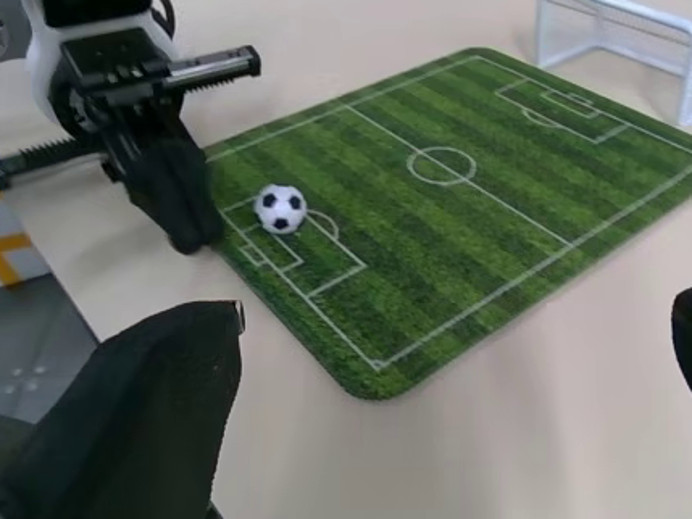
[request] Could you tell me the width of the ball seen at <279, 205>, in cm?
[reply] Just about 2.1 cm.
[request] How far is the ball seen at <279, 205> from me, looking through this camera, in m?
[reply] 0.281 m or so.
